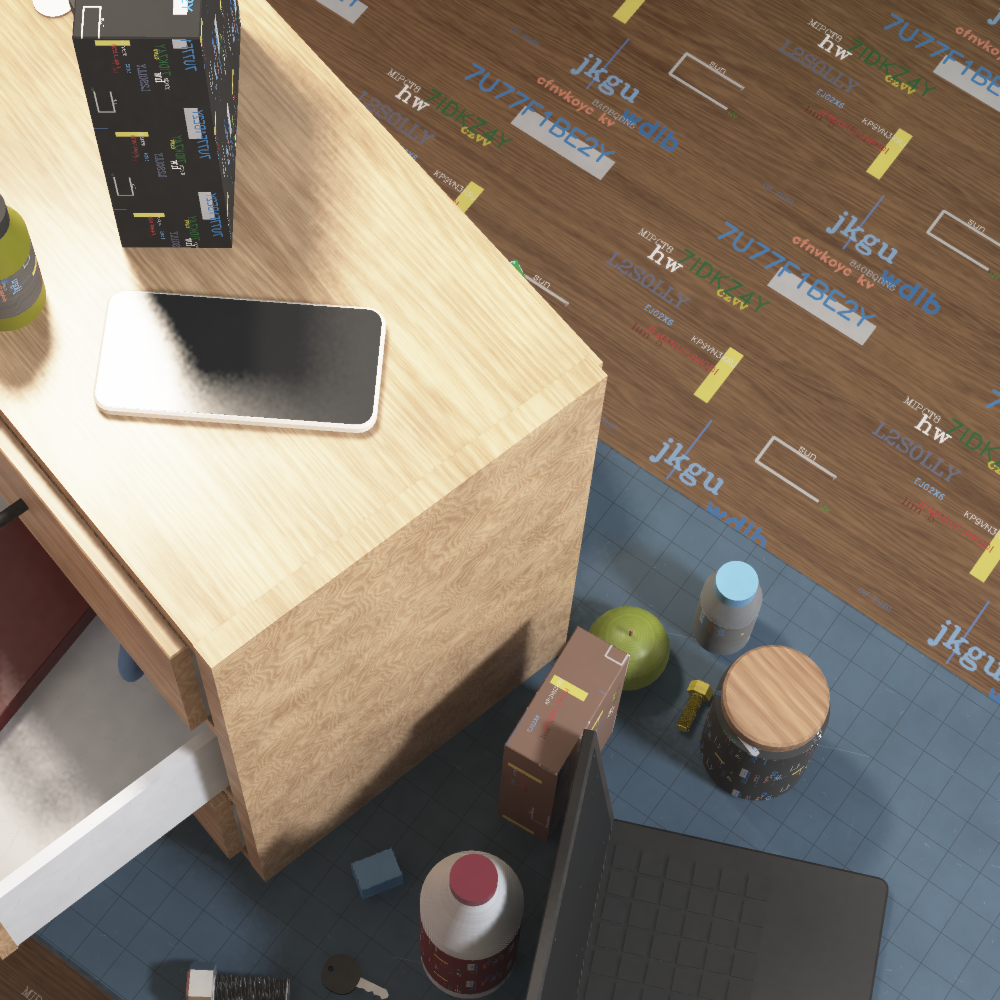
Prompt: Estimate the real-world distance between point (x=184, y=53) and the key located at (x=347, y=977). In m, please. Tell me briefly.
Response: Just about 0.72 m.

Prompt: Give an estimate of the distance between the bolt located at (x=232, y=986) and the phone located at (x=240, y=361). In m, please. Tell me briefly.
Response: Somewhere around 0.50 m.

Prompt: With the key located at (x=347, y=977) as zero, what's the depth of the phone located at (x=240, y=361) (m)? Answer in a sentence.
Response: Depth difference is -0.32 m.

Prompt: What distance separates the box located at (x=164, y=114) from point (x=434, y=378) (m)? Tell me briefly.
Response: About 0.21 m, straight-line.

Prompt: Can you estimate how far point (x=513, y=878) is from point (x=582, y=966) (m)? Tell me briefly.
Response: Best guess: 0.15 m.

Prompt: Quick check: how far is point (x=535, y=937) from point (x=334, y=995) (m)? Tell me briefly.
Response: Best guess: 0.14 m.

